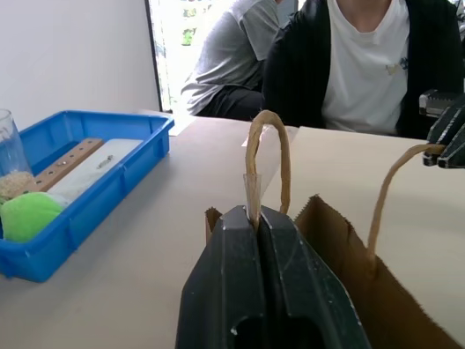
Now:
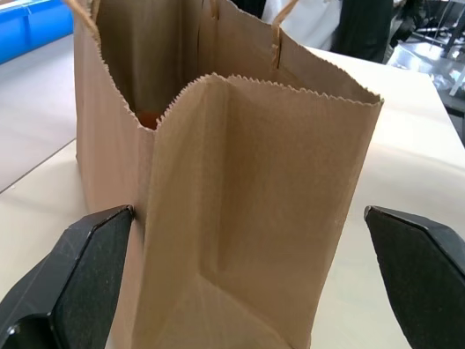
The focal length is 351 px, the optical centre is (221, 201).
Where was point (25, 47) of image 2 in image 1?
[121, 197]
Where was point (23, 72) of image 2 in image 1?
[122, 226]
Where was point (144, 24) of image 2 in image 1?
hidden
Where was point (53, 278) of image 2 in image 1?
on the gripper
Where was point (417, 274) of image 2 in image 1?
on the gripper
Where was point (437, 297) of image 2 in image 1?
on the gripper
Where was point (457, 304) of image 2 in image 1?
on the gripper
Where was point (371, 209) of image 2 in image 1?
on the gripper
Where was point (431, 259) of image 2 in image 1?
on the gripper
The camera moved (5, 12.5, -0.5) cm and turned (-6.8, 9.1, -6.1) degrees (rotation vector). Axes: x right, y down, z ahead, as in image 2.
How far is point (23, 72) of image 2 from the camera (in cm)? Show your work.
Match in image 1: (122, 226)
Lens distortion: small
With the camera's turn undone = (122, 226) rotated by (6.8, -9.1, 6.1) degrees = (58, 170)
Parallax in y = 170 − 72 = 98 px
Pixels from centre = 170 − 201 = -31 px
Depth = (focal length × move down − pixels from centre × move ahead) ÷ parallax = (351 × 12.5 − (-31) × (-0.5)) ÷ 98 = (4387.5 − 15.5) ÷ 98 = 4372 ÷ 98 = 44.6 cm
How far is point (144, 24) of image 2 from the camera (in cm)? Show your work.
Match in image 1: hidden, so can't triangulate
Depth ≈ 20.6 cm
